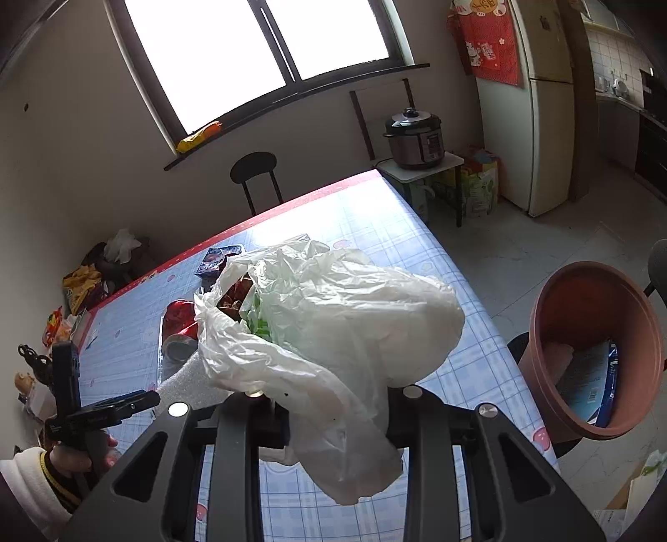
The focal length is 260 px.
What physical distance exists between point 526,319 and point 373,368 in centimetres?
116.1

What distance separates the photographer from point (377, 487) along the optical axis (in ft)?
0.227

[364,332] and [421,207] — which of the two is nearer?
[364,332]

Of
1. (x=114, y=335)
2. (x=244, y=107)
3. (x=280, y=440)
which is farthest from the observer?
(x=244, y=107)

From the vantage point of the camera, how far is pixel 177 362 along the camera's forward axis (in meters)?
0.318

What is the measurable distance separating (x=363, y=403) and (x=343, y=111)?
56.43 inches

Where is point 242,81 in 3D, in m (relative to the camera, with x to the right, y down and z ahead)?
(-0.484, -1.061, 1.028)

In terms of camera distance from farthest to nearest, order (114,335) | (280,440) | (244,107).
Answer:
(244,107)
(114,335)
(280,440)

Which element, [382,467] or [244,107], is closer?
[382,467]

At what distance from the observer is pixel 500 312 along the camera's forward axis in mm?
948

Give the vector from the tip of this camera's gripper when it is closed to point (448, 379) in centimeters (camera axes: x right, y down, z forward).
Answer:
(11.0, 6.0, 8.4)

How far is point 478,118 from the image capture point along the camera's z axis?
1.286 metres

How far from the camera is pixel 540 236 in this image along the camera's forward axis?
3.635 feet

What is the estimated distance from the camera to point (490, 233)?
1.258m

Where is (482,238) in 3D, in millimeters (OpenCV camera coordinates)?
(853, -221, 1260)

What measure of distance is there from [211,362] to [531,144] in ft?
5.167

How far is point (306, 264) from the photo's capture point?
4.24 inches

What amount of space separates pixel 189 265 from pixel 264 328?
1.855 ft

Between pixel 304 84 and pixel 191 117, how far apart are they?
2.133 ft

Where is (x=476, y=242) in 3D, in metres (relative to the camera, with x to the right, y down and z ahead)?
(0.805, -0.195, 1.257)

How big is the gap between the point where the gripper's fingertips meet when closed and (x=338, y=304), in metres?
0.050

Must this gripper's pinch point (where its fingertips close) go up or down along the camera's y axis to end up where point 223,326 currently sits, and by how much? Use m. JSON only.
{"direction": "up", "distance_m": 0.018}

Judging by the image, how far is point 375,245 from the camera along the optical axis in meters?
0.379

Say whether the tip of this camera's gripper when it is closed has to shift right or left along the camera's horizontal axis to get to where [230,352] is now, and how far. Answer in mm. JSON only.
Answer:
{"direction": "left", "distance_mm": 36}

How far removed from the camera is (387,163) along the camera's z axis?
1.275m

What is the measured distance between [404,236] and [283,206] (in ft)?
1.070

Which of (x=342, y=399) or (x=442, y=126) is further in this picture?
(x=442, y=126)
